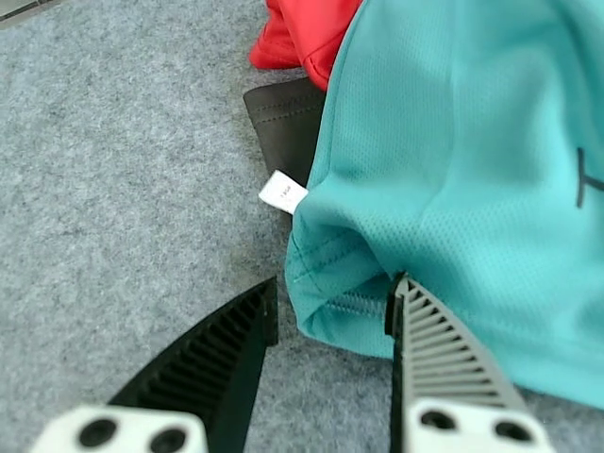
1. Does the gap between the lens and the surface at column 319, row 251 exceed 10 inches?
no
2. What depth would a depth sensor at the camera report for the surface at column 141, row 234, in inches? Tell me briefly.
7.4 inches from the camera.
3. Along the viewing direction, how far away is the surface at column 373, row 370, in inches? Tell me briefly.
The depth is 6.3 inches.
